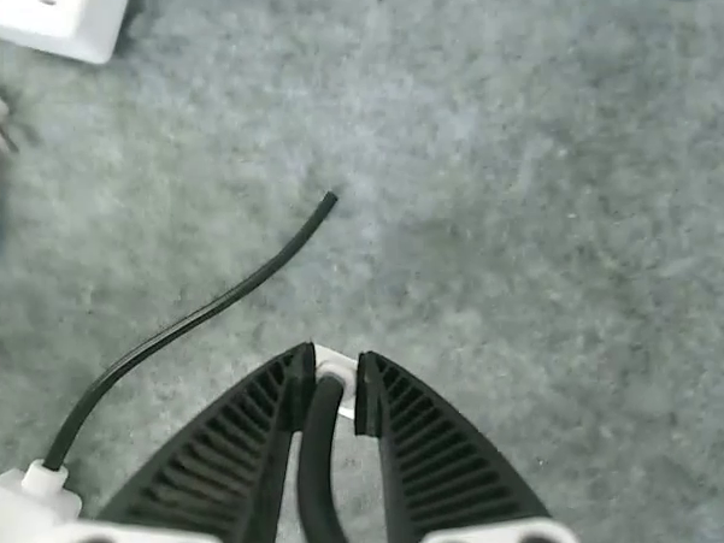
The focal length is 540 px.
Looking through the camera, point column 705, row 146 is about 0.180 m away.
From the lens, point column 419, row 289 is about 0.183 m away.
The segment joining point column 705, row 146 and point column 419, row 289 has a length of 0.106 m.
